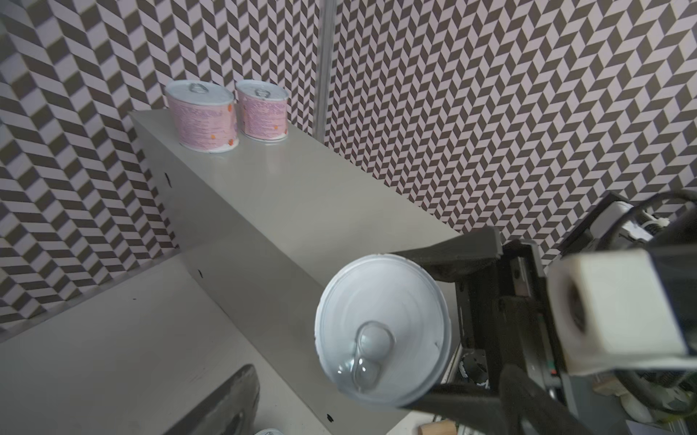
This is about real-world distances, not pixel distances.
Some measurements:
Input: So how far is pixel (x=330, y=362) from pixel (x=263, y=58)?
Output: roughly 28.7 inches
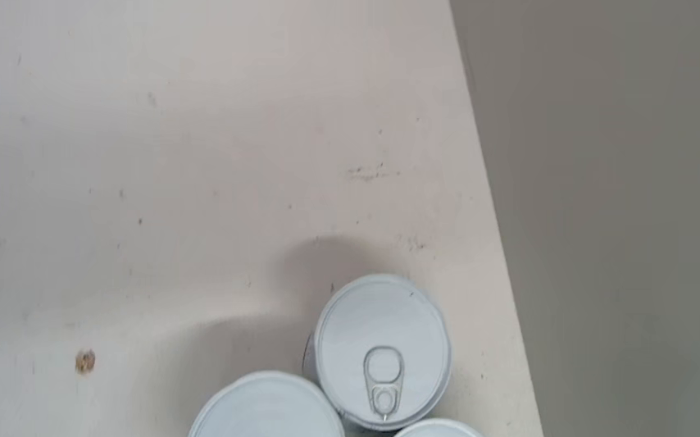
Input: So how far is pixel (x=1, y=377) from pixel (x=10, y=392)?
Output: roughly 0.4 inches
